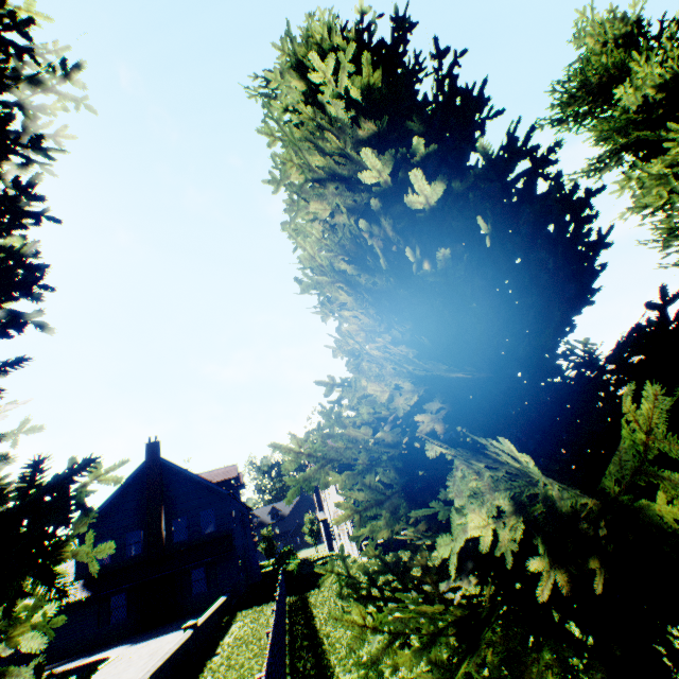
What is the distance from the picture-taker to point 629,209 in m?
9.43

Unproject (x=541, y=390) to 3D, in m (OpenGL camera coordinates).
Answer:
(2.06, -0.52, -3.46)

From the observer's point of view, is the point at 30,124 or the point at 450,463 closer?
the point at 450,463

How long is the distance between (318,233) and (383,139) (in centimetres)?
147

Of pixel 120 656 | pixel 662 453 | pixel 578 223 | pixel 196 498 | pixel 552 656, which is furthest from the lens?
pixel 196 498

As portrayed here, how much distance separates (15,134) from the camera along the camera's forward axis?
4.71 m

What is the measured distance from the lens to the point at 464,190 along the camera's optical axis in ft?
13.3

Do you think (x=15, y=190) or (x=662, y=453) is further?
(x=15, y=190)

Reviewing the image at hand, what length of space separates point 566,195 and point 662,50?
9.89 meters

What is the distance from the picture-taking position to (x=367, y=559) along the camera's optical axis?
2052 centimetres

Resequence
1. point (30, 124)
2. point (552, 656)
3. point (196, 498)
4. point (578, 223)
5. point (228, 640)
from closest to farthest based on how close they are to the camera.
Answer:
1. point (552, 656)
2. point (578, 223)
3. point (30, 124)
4. point (228, 640)
5. point (196, 498)

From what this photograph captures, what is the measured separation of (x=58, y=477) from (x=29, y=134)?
5.49 meters

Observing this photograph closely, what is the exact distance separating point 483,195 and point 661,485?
11.2ft

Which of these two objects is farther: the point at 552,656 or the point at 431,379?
the point at 431,379

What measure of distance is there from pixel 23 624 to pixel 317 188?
207 inches

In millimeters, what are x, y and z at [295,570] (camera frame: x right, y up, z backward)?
(-2555, -13392, -19703)

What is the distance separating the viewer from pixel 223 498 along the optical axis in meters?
26.5

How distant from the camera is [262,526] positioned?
7931 cm

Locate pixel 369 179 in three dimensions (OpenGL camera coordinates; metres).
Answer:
(0.35, 1.83, -3.89)

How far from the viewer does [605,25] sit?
9.70 meters

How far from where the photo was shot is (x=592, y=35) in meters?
9.79

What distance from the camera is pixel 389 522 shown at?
351 centimetres

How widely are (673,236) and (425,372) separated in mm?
10009
